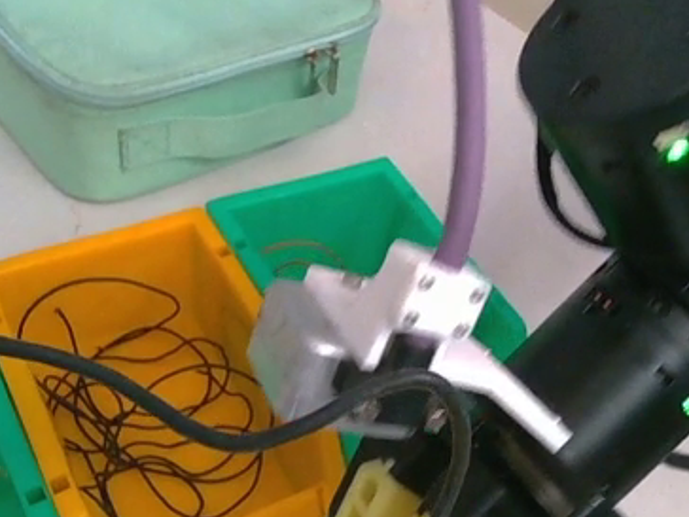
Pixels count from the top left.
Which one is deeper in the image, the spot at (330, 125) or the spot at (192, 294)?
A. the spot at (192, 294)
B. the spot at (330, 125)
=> B
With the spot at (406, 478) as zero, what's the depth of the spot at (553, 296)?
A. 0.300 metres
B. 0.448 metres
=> A
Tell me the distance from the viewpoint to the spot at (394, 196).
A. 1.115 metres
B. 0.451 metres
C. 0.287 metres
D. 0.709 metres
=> B
